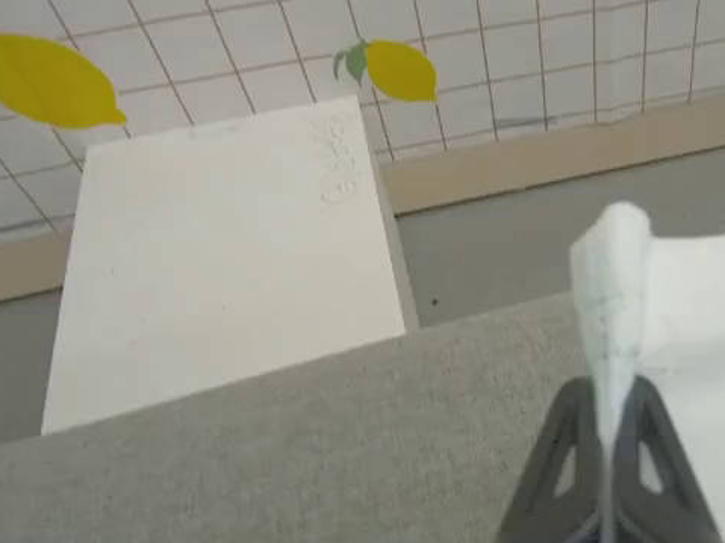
Along the camera's viewing axis, the white box at pixel <221, 247> is 0.587 metres out.
The picture puts the spot at pixel <295, 245> at a depth of 0.570 metres.
The camera sees the spot at pixel <146, 297> at a depth of 0.569 metres.
In this image, the depth of the spot at pixel <268, 212> is roughly 0.602 metres.
The 3D distance between the spot at pixel <291, 65> and the spot at pixel <295, 245> comes to 0.170 metres.
Looking through the camera, the spot at pixel <291, 65> is about 0.656 metres away.
The spot at pixel <65, 256> appears at a camera distance of 0.778 metres.
As the crow flies, the white box at pixel <221, 247> to the spot at pixel <498, 356> is 0.412 metres.
